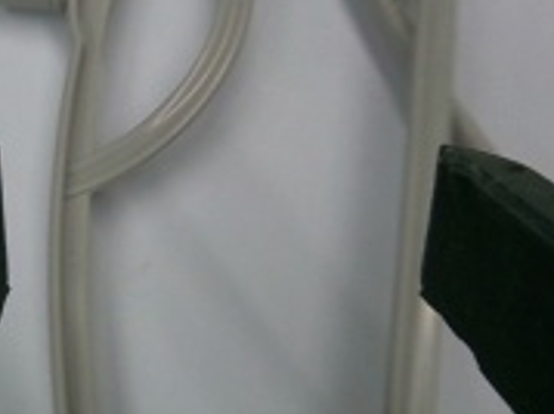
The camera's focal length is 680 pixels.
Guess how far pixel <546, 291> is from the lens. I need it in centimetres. 8.2
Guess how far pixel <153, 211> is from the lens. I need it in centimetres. 18.0
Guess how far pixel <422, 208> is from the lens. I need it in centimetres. 18.9
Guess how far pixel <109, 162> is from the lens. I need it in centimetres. 18.1
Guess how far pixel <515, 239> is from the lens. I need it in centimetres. 8.7
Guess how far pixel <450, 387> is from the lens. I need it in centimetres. 17.9
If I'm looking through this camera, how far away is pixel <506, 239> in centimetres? 8.8
